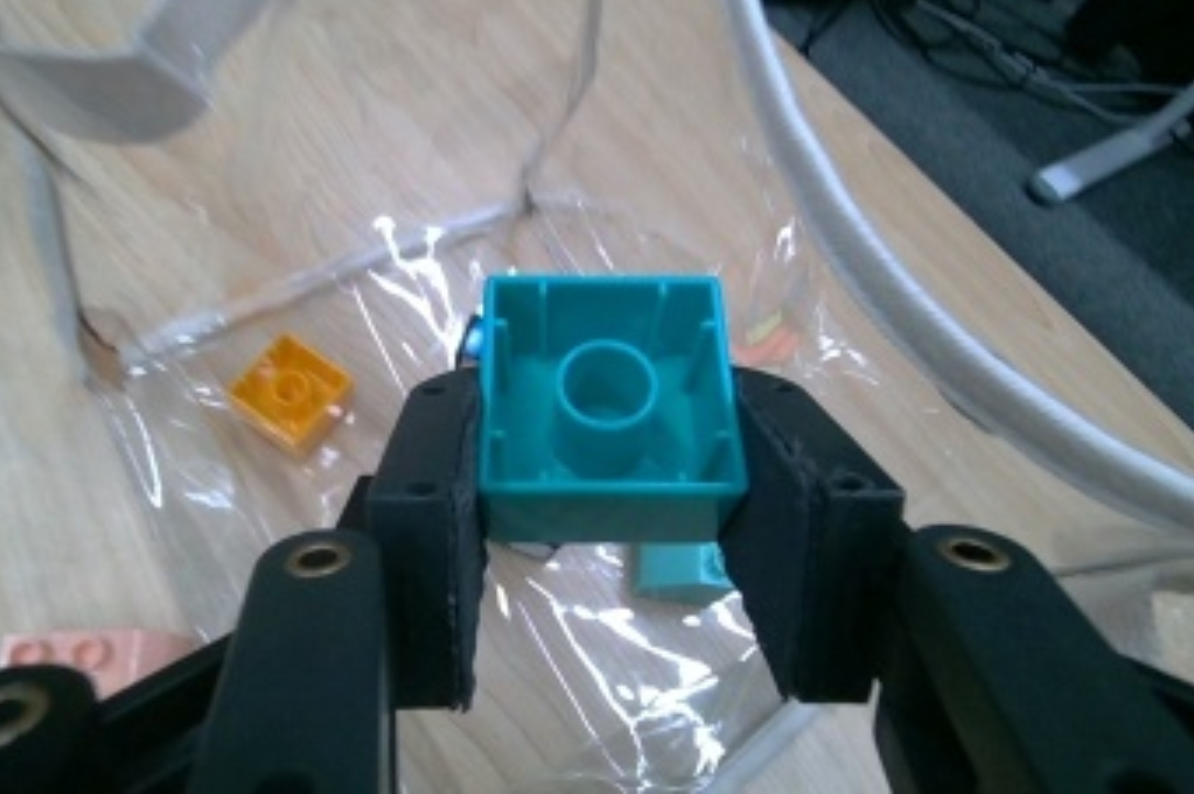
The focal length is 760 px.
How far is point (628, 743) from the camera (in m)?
0.255
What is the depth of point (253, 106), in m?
0.356
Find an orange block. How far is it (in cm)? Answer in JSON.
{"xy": [288, 397], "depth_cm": 27.3}
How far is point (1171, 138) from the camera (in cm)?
157.4
